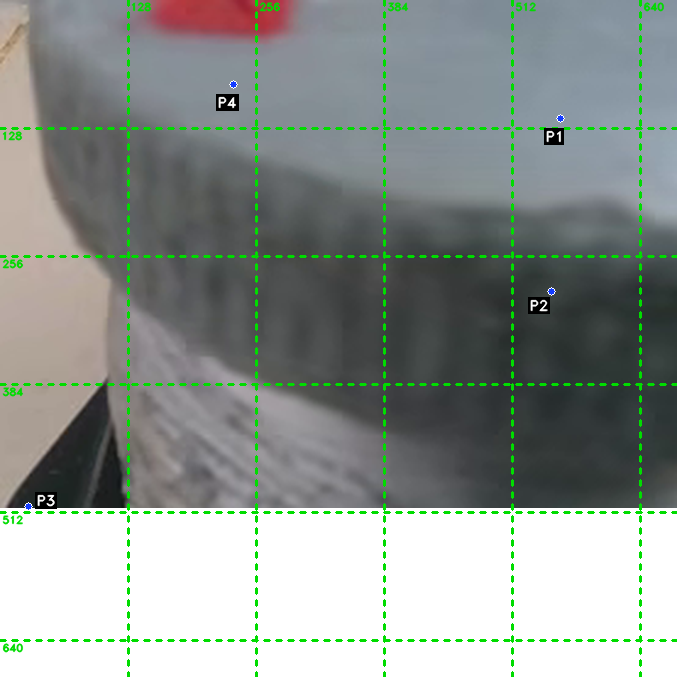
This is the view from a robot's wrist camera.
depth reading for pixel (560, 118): 5 cm
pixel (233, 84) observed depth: 6 cm
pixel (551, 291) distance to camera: 5 cm
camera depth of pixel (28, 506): 7 cm
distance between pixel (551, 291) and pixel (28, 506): 4 cm
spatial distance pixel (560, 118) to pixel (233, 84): 2 cm
